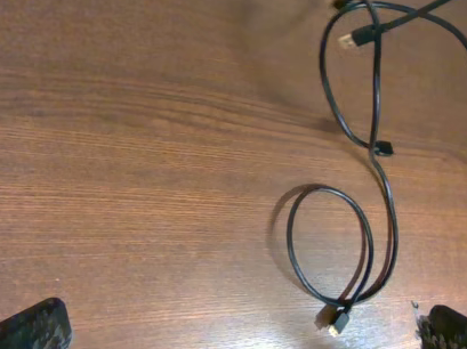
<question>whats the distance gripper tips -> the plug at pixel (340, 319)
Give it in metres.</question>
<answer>0.332 metres.</answer>
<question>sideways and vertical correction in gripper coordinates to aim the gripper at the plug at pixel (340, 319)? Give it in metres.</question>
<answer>Right 0.093 metres and down 0.226 metres.</answer>
